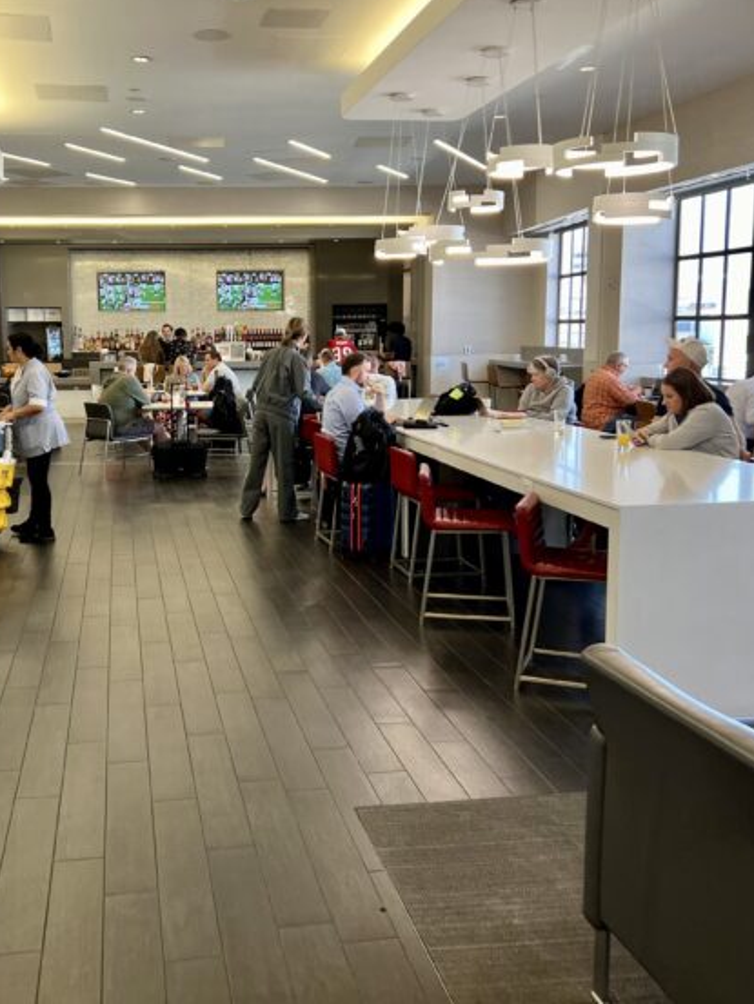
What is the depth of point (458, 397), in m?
8.203
